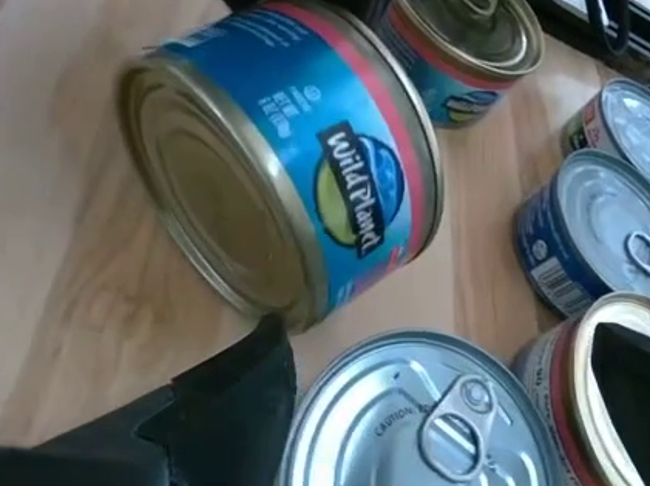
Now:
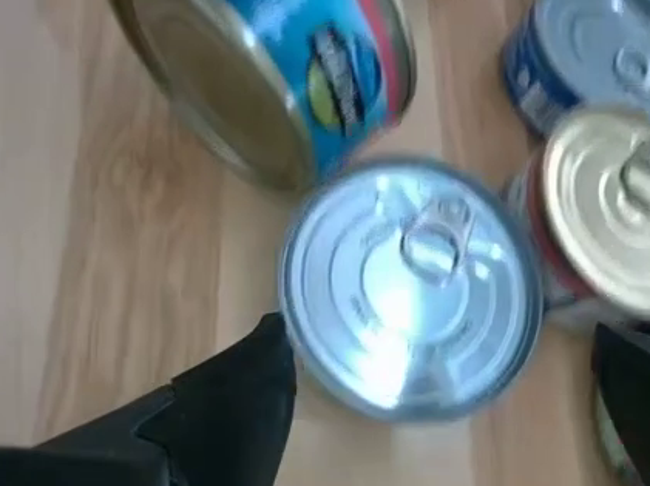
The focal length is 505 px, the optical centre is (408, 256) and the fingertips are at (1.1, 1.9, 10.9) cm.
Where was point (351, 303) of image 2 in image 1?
out of view
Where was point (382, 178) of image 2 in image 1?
[401, 354]
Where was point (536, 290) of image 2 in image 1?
out of view
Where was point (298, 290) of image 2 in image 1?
out of view
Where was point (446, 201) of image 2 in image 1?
[468, 386]
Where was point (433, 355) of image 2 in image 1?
out of view
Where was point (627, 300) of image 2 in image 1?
out of view
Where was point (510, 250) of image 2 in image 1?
[533, 449]
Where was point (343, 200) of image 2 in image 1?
[359, 376]
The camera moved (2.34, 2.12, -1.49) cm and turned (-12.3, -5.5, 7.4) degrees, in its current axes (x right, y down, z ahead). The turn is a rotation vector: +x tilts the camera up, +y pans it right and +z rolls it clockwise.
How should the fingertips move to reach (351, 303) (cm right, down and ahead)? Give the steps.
In image 1: out of view, so can't triangulate
Depth: about 14.8 cm
Right of the camera = (x - centre x) * depth / focal length = (351 - 408) * 14.8 / 505 = -1.7 cm
Down from the camera = (y - centre y) * depth / focal length = (303 - 256) * 14.8 / 505 = 1.4 cm
Offset = (right, down, depth) - fingertips = (-1.7, 1.4, 14.8) - (1.1, 1.9, 10.9) = (-2.8, -0.5, 3.9) cm
Between the fingers? no
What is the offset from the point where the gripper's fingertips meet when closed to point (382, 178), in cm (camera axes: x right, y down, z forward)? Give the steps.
In image 1: (401, 354)
Lens distortion: small
Without the rotation = (401, 354) rotated by (12.3, 5.5, -7.4) degrees = (455, 242)
Disparity in x = 455 - 382 = 73 px
Pixels from centre = 455 - 408 = 47 px
Depth = (focal length * move right - pixels from centre * move ahead) / disparity = (505 * 2.34 - 47 * (-1.49)) / 73 = (1181.7 - (-70.03)) / 73 = 1251.73 / 73 = 17.1 cm
Right of the camera = (x - centre x) * depth / focal length = (382 - 408) * 17.1 / 505 = -0.9 cm
Down from the camera = (y - centre y) * depth / focal length = (178 - 256) * 17.1 / 505 = -2.6 cm
Offset = (right, down, depth) - fingertips = (-0.9, -2.6, 17.1) - (1.1, 1.9, 10.9) = (-2.0, -4.5, 6.2) cm
Between the fingers? no
